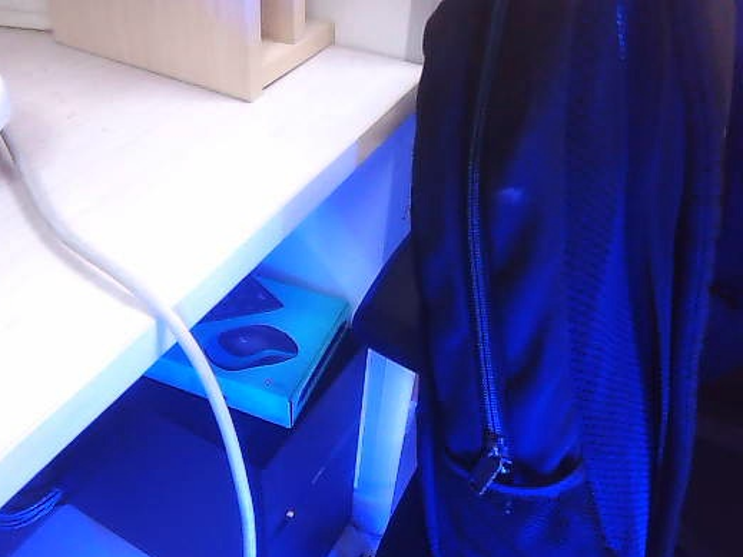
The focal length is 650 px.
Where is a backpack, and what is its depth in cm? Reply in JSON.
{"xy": [557, 254], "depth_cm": 28.0}
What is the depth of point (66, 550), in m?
0.994
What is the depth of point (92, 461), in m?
0.902
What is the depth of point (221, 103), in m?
0.466
